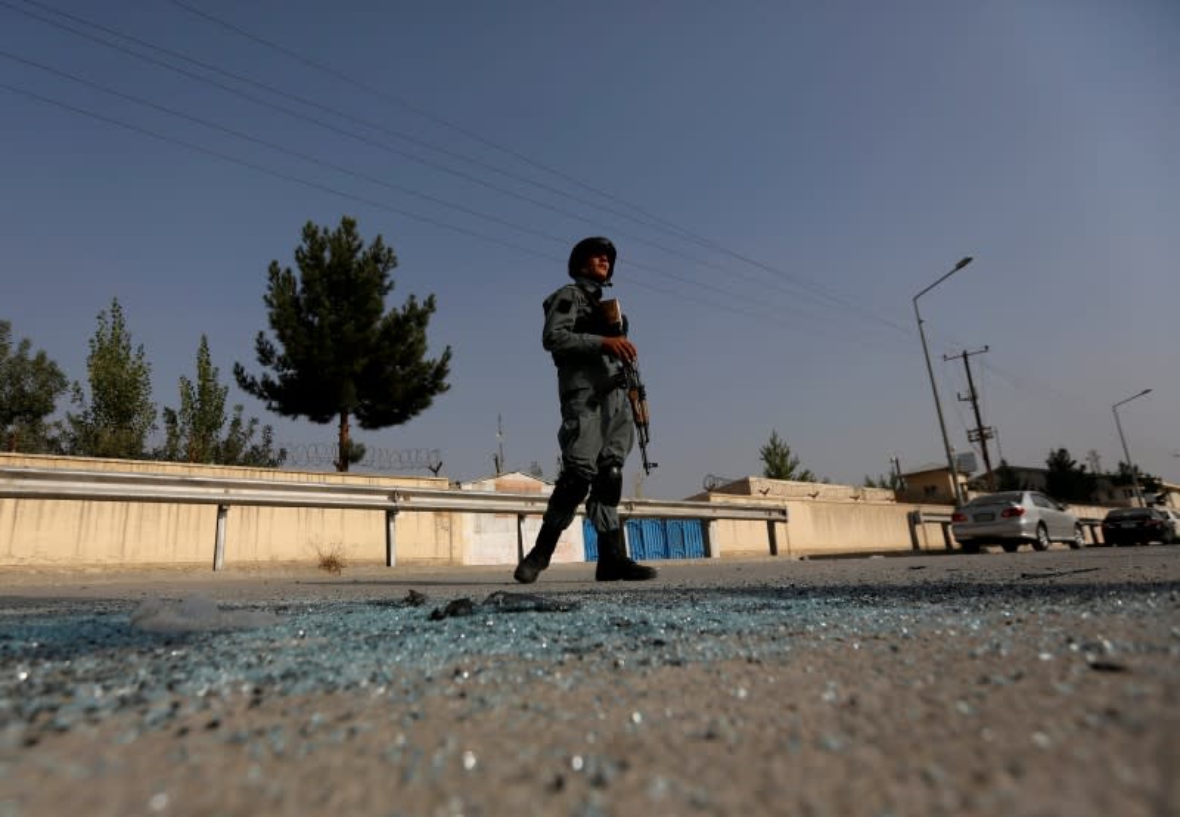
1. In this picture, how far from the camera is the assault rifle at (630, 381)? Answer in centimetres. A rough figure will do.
373 centimetres or so.
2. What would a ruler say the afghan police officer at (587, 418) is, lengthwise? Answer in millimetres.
I'd put the afghan police officer at (587, 418) at 1649 millimetres.
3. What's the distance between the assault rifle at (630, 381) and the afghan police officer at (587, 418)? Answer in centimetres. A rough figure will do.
About 30 centimetres apart.
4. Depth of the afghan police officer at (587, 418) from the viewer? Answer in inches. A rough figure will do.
The afghan police officer at (587, 418) sits about 143 inches away.
